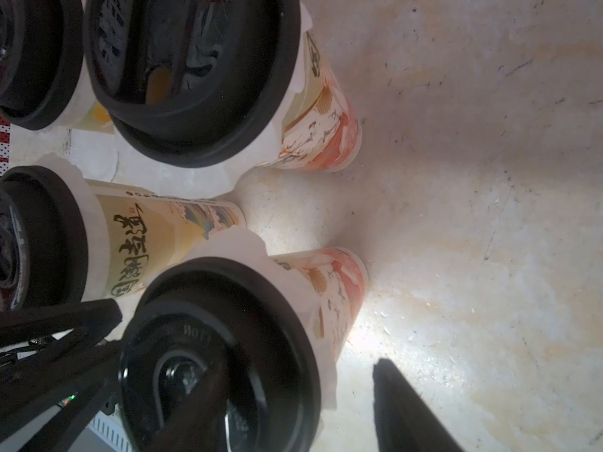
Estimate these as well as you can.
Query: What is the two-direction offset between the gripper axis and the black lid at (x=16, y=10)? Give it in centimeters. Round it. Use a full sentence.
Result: To center the black lid at (x=16, y=10) on the tool axis, the gripper moves 14 centimeters left and 11 centimeters up.
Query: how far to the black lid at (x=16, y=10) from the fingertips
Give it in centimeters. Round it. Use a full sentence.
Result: The distance from the fingertips to the black lid at (x=16, y=10) is 21 centimeters.
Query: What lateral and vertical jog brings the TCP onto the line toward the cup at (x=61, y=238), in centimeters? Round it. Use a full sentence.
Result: For the TCP to aim directly at the cup at (x=61, y=238), the required in-plane correction is 13 centimeters left and 1 centimeter up.
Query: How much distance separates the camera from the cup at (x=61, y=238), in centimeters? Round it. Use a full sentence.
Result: Measured from the camera, the cup at (x=61, y=238) is 15 centimeters away.
